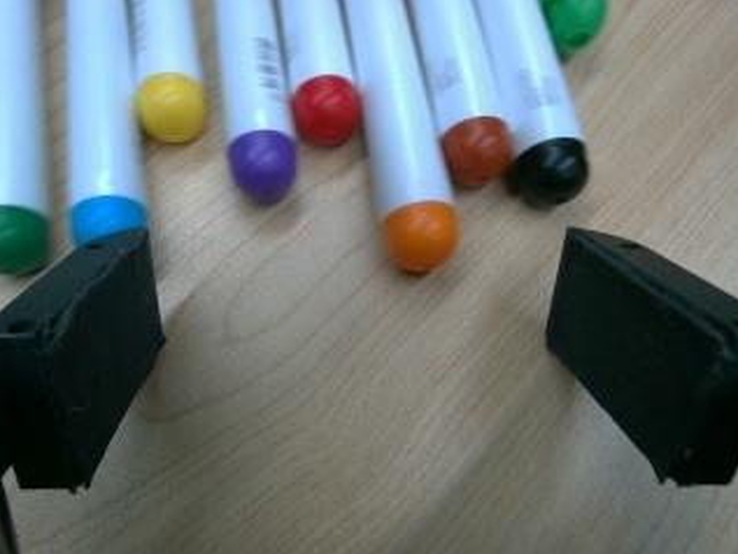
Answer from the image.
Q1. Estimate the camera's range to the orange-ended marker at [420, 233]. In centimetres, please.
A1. About 9.9cm

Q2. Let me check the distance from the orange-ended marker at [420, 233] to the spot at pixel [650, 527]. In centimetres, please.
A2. About 6.5cm

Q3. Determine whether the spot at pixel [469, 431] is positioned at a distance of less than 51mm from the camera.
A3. No

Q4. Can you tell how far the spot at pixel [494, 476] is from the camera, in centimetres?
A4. About 9.3cm

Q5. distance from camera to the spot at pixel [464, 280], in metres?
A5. About 0.108m

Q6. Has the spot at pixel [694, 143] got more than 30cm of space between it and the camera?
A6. No

